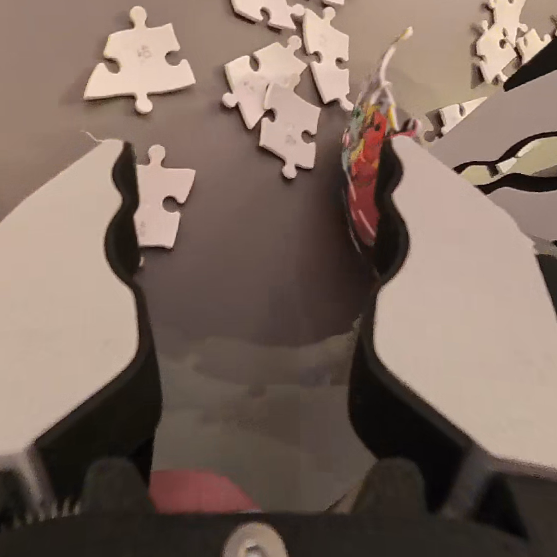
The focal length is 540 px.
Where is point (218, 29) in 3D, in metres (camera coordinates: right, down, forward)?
(-0.023, -0.096, 0.189)

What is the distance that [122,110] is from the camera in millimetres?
168

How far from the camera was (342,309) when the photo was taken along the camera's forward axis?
21.9 cm

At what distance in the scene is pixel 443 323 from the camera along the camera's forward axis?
3.17 inches

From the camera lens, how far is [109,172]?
0.107m

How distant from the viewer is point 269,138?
0.198 m

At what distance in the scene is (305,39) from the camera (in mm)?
211

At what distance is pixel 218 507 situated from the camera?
186mm

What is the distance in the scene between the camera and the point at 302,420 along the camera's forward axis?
207 millimetres

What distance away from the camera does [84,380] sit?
0.072 m
